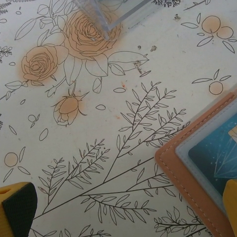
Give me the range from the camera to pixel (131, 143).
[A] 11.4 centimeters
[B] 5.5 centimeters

A

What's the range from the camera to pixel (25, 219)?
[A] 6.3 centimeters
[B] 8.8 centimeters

B

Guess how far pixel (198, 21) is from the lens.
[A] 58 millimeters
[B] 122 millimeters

B

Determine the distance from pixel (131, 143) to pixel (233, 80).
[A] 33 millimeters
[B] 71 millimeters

B

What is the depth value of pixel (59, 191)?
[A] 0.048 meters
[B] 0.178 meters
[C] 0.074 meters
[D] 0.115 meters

D

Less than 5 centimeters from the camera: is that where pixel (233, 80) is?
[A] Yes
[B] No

B

